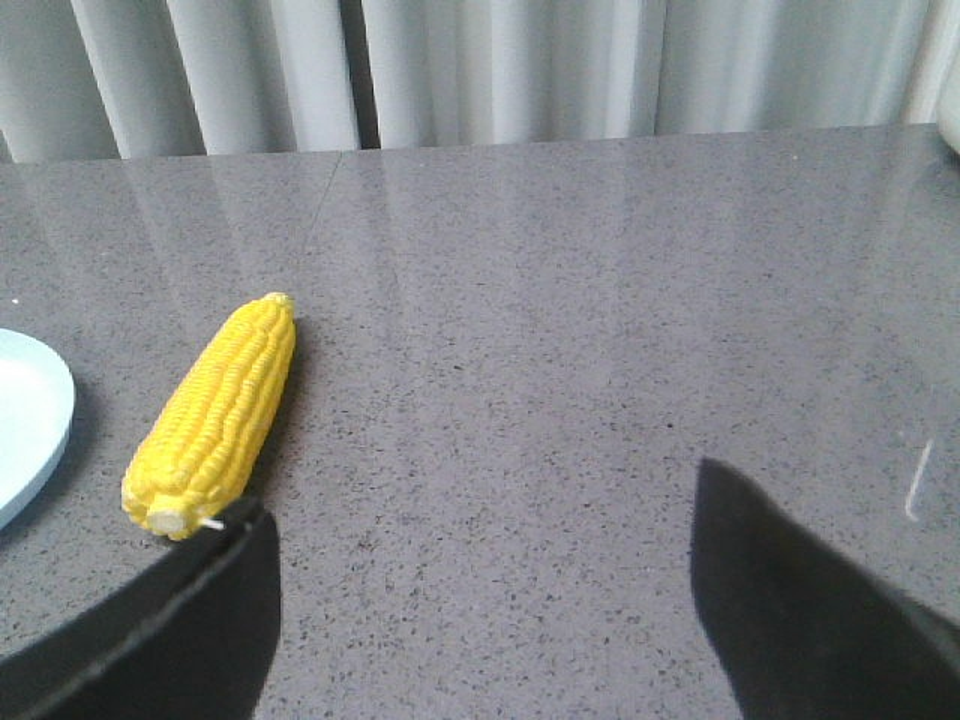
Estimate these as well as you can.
Prompt: how far do I still have to push forward to be even with the plate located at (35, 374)
Report lengths in millimeters. Leave out the unit.
Response: 290

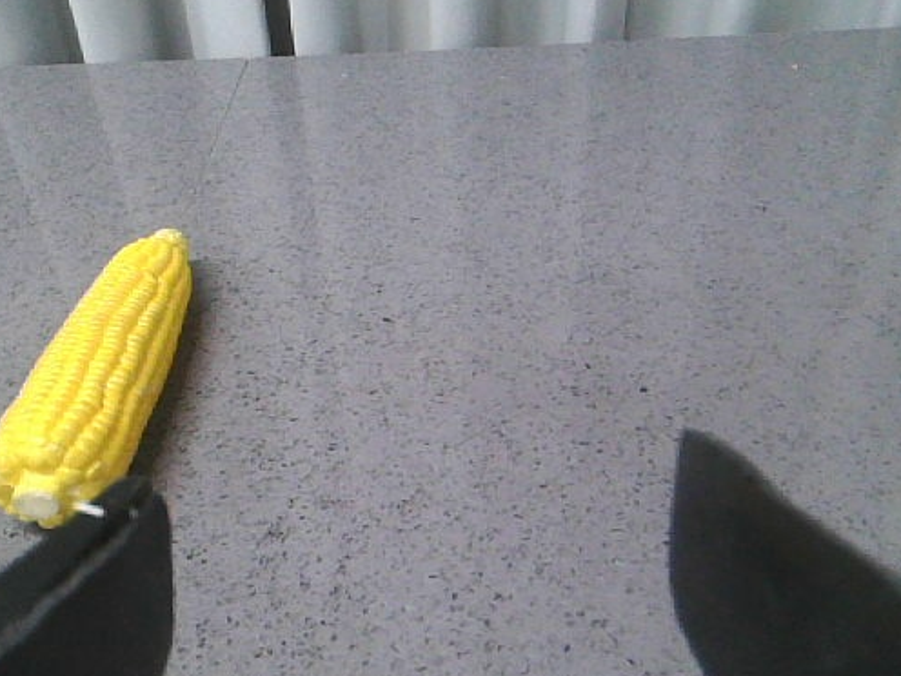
Prompt: how far do I still have to push forward to be even with the corn
Report lengths in millimeters. Leave out the unit.
Response: 180

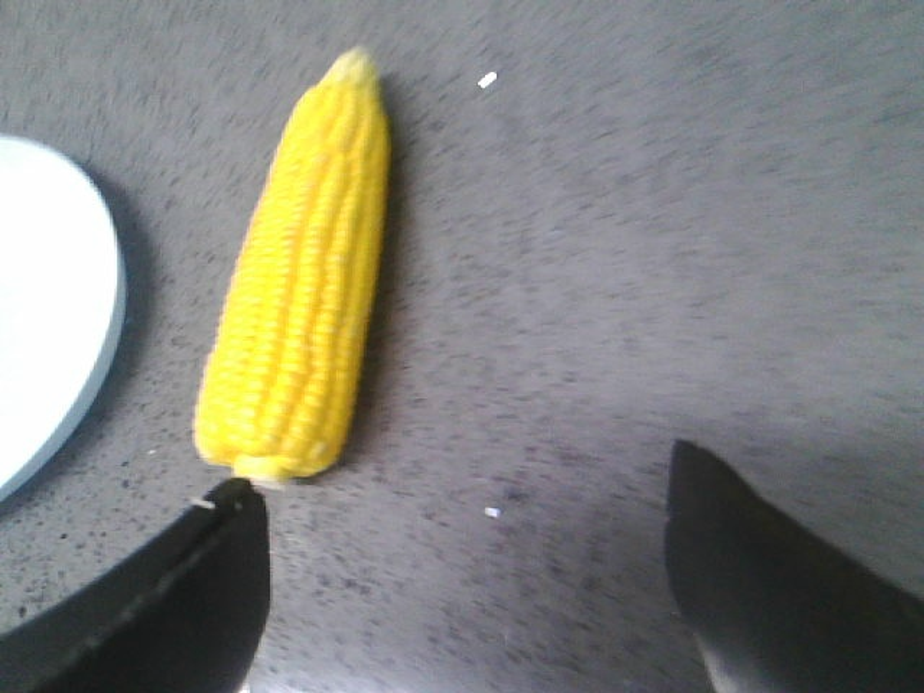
Prompt: how far do I still have to push forward to be even with the corn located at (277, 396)
Report lengths in millimeters. Leave out the unit.
Response: 105

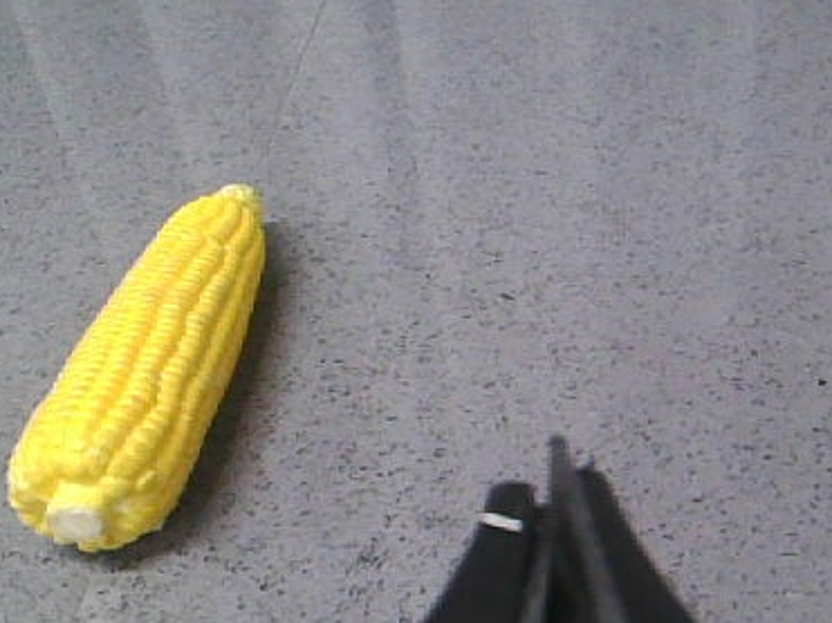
Prompt: how far do I still have to push forward to be even with the corn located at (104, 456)
Report lengths in millimeters. Leave out the unit.
Response: 177

